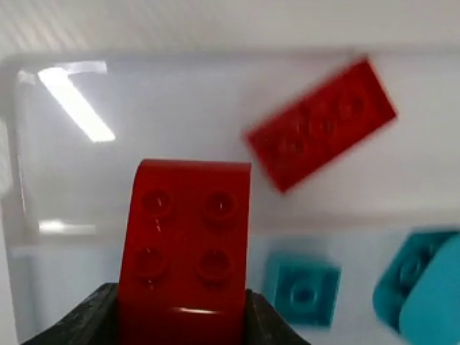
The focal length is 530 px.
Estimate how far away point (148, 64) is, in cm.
24.2
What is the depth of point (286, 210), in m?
0.264
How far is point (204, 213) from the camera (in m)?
0.132
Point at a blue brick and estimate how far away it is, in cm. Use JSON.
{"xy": [301, 287], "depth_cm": 25.1}
